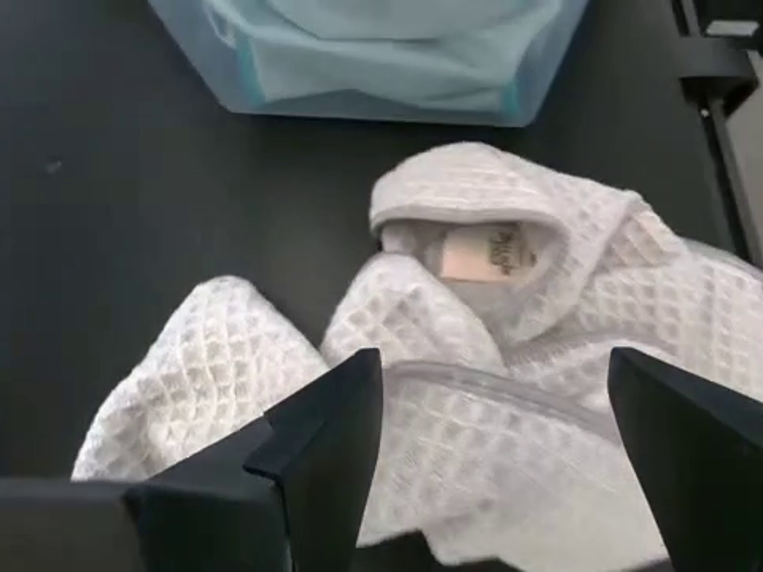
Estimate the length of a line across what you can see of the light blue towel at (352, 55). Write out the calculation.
Physical size ~ 10.5 cm
Edge pixels: (239, 55), (525, 55)
Size in the image = 525 - 239 = 286 px
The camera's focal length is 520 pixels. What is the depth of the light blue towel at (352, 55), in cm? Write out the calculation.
Distance from the camera = focal length * physical size / size in the image = 520 * 10.5 / 286 = 19.1 cm
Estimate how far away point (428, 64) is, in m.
0.187
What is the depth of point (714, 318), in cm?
19.4
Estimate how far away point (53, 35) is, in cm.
23.7
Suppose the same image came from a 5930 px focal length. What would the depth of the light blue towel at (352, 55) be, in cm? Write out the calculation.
Distance from the camera = focal length * physical size / size in the image = 5930 * 10.5 / 286 = 217.7 cm
